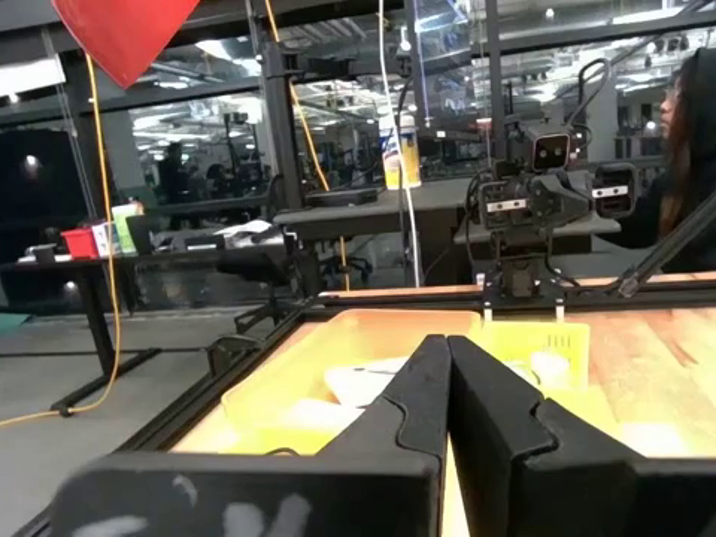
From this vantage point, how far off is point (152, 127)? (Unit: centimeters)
384.5 centimeters
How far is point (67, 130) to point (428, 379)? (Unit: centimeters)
453.0 centimeters
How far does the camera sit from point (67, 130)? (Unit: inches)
152.9 inches
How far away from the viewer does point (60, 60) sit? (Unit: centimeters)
375.8 centimeters
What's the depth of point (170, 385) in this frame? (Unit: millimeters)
2784 millimeters
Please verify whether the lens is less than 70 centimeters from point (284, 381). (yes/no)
yes
